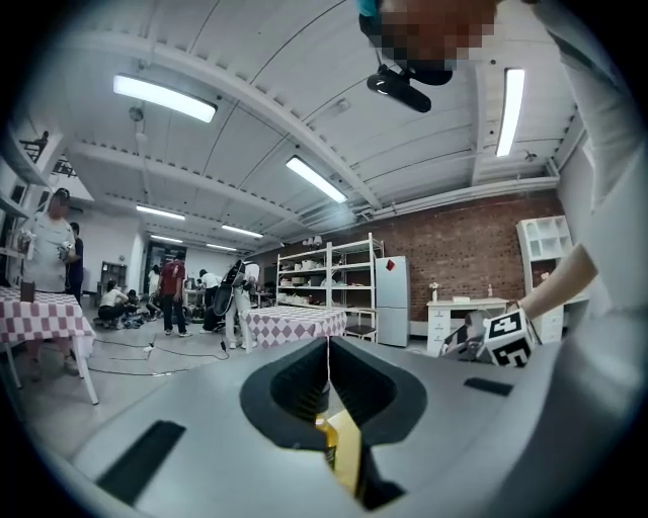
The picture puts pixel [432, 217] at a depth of 2.61 meters.
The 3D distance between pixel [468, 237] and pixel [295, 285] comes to 3.97 meters.
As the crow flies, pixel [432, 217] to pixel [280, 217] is 3.64 meters.
